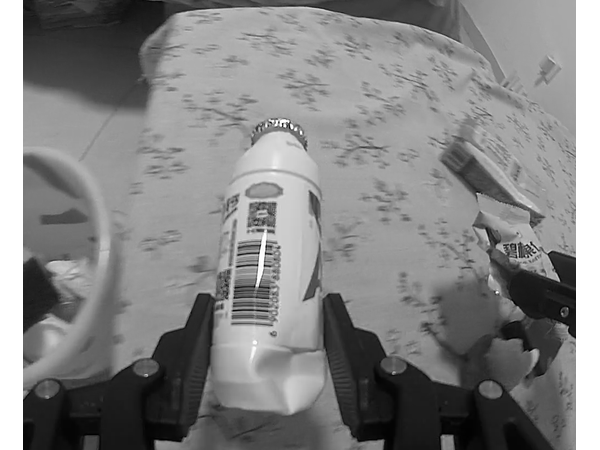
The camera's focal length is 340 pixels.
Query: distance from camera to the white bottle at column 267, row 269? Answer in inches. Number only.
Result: 4.1
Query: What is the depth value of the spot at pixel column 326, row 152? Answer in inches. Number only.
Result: 10.0
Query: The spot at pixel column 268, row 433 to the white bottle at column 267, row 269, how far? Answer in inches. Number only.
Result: 4.4
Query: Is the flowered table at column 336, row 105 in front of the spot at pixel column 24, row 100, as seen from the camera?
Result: Yes.
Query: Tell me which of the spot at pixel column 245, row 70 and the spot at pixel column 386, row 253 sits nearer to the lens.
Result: spot at pixel column 386, row 253
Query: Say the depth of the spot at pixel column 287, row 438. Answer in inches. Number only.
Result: 6.1
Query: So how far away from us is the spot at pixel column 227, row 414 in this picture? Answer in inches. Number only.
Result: 6.1
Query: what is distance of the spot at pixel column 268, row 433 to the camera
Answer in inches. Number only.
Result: 6.1
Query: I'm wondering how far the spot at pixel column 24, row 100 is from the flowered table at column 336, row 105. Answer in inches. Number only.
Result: 28.1
